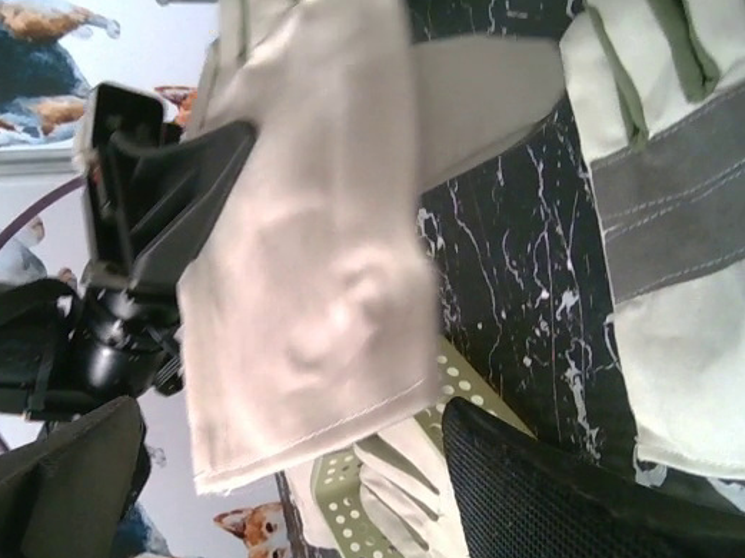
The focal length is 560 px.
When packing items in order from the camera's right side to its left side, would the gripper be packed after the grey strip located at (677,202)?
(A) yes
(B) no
A

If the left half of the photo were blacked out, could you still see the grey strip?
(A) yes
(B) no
A

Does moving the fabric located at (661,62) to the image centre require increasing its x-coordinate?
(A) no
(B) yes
A

